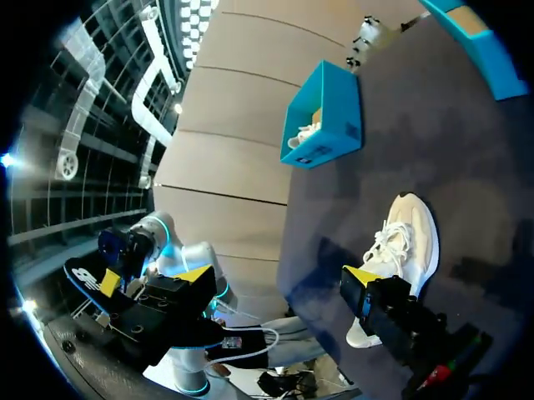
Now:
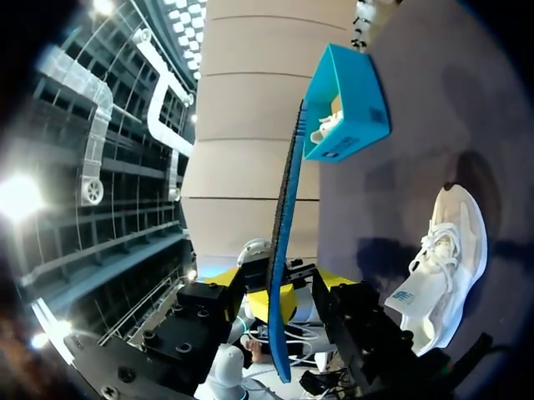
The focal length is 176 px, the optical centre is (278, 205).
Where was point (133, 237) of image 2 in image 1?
[99, 220]
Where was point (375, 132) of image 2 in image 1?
[347, 145]
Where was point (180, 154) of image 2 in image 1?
[157, 142]
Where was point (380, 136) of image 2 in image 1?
[351, 149]
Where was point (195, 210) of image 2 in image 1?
[168, 199]
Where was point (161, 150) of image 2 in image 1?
[139, 134]
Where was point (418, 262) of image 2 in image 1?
[372, 253]
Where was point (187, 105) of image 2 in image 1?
[173, 93]
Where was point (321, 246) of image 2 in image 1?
[284, 248]
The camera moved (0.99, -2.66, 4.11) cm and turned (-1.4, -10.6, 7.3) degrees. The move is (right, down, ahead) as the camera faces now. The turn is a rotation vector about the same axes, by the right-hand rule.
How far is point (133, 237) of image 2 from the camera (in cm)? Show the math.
Match in image 1: (99, 220)
Lens distortion: too large to triangulate
Depth ≈ 476.1 cm
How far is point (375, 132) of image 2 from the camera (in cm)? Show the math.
Match in image 1: (347, 145)
Lens distortion: too large to triangulate
Depth ≈ 36.4 cm
